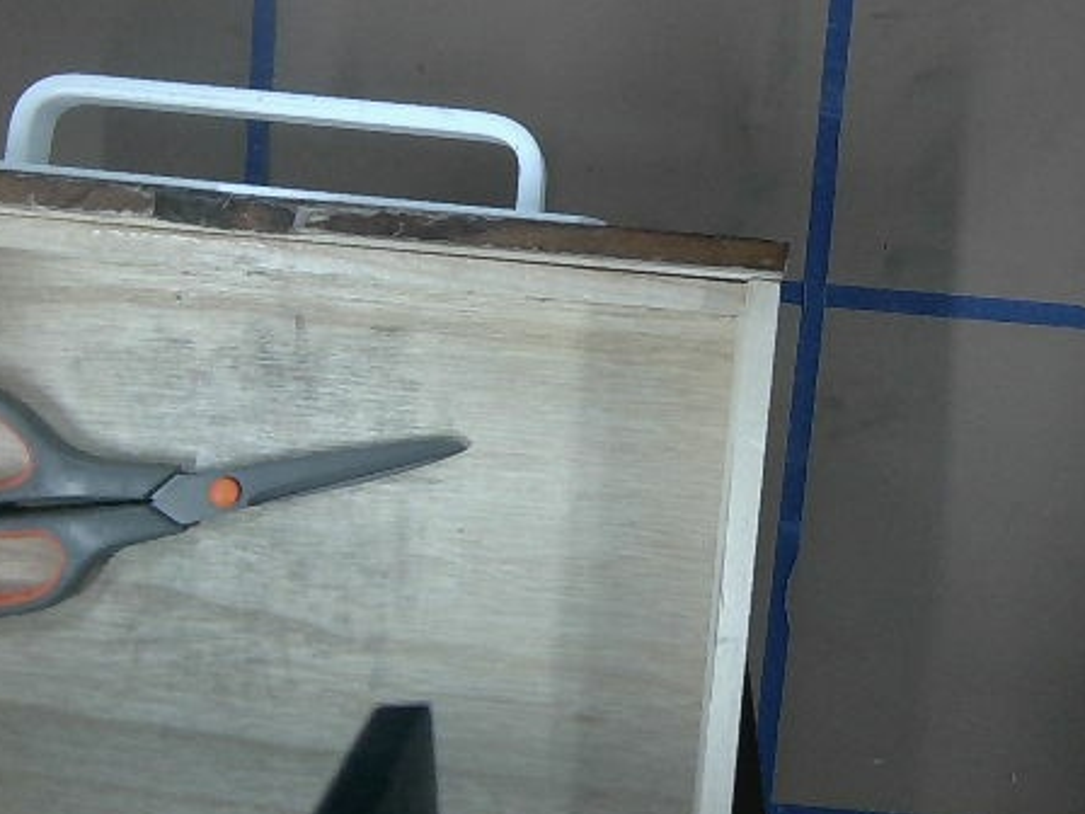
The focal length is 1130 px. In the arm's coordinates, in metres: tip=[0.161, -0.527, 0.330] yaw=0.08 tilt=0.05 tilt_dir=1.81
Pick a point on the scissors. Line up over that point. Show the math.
Scissors: pixel (47, 512)
Where the gripper would land: (737, 479)
Offset right in the image ≈ -0.226 m
Offset up in the image ≈ -0.013 m
Image right, in the arm's axes = (cos(yaw), sin(yaw)) = (cos(0.08), sin(0.08)) = (0.997, 0.080)
Image up, in the arm's axes = (-sin(yaw), cos(yaw)) = (-0.080, 0.997)
Move = offset right * image right + offset up * image up = -0.226 * (0.997, 0.080) + (-0.013) * (-0.080, 0.997) = (-0.224, -0.031) m
Target = tip + move = (0.161, -0.527) + (-0.224, -0.031) = (-0.063, -0.558) m
Length of the move = sqrt((-0.224)^2 + (-0.031)^2) = 0.226 m
Lined up before the move (within 0.02 m)? 0.226 >= 0.02, so no
